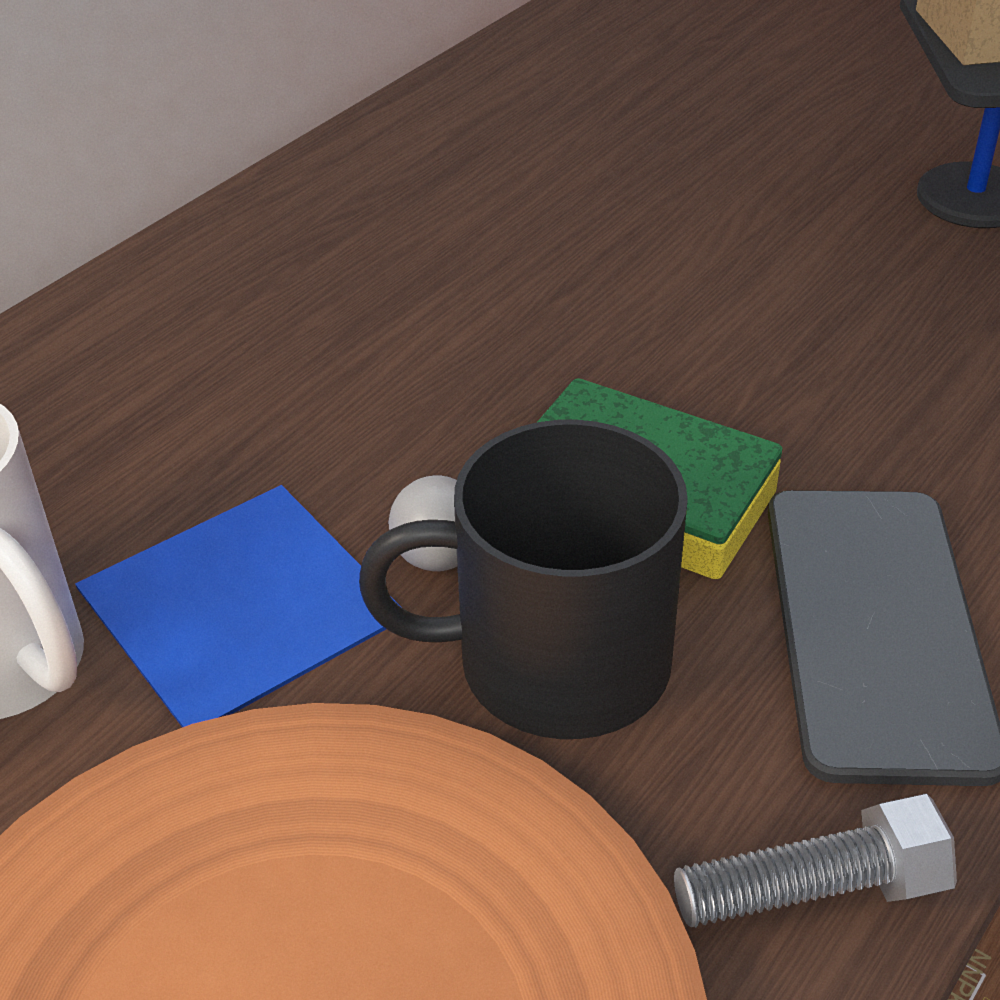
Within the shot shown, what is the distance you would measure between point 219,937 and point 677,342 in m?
0.38

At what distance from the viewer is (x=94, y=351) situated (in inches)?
28.64

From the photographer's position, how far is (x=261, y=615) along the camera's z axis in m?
0.59

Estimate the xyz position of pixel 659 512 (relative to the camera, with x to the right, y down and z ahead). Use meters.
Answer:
(0.060, 0.005, 0.542)

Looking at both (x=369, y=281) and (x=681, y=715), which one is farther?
(x=369, y=281)

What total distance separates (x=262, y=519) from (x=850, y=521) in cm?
25.4

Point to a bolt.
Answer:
(831,865)

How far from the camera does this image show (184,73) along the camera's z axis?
96.2 centimetres

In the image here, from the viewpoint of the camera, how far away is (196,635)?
58.0 centimetres

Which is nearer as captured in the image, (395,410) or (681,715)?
(681,715)

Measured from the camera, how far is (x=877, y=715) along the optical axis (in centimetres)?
53.7

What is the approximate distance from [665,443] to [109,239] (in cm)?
50.0

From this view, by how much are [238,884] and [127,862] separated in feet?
0.13

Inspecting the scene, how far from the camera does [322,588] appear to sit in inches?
23.56

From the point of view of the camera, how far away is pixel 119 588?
601 mm

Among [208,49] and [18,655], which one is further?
[208,49]

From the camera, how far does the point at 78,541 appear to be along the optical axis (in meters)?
0.62

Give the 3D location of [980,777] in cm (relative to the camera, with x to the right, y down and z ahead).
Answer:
(17.2, 10.0, 51.7)
